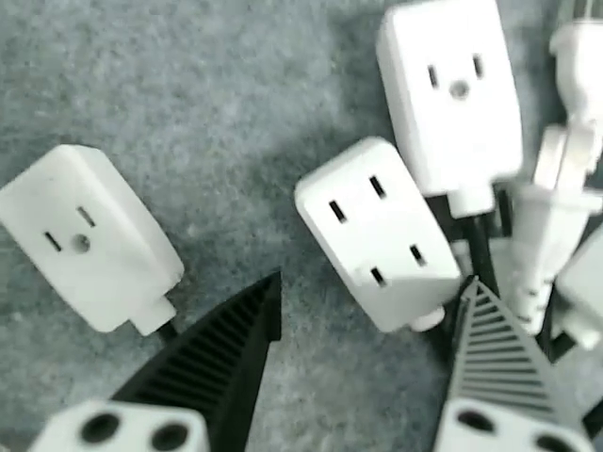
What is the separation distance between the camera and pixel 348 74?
0.417ft

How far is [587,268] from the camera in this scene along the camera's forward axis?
11.5 centimetres

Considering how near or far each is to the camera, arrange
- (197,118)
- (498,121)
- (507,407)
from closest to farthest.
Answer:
(507,407) → (498,121) → (197,118)

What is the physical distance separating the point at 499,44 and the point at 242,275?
0.095m

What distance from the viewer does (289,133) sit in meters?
0.129

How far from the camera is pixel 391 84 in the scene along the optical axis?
0.113 meters

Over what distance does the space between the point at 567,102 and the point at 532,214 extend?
32 millimetres

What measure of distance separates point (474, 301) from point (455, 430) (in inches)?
1.79

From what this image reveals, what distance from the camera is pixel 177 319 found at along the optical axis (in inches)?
5.35

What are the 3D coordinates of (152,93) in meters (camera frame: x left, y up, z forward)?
(0.045, 0.040, 0.129)

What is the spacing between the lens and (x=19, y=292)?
13.6cm

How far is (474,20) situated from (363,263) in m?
0.067

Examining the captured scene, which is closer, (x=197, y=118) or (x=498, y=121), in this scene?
(x=498, y=121)

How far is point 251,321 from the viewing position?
10.8 centimetres

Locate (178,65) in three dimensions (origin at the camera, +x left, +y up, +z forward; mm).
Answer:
(37, 48, 128)

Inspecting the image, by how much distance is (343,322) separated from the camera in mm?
134

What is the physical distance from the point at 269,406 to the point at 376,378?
1.39 inches

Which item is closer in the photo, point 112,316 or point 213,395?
point 213,395

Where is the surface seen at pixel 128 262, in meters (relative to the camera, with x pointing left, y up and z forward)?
(0.048, -0.010, 0.119)

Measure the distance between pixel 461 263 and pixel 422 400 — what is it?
47 mm

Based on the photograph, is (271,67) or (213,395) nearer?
(213,395)

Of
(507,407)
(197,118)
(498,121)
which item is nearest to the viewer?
(507,407)

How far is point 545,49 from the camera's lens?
125 millimetres
